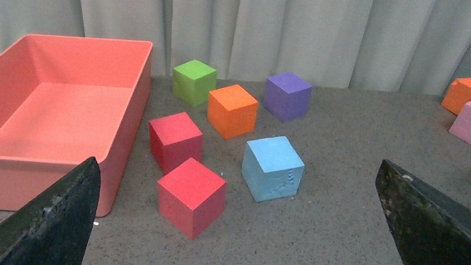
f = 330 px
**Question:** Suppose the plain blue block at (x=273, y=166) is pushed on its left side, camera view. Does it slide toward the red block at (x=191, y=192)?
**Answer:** No

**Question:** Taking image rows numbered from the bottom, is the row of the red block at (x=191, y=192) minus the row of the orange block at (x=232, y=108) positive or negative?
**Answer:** Negative

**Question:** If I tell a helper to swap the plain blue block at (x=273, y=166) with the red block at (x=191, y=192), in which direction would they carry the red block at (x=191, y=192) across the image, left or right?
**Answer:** Right

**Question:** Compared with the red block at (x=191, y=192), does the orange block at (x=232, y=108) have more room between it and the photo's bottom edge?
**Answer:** Yes

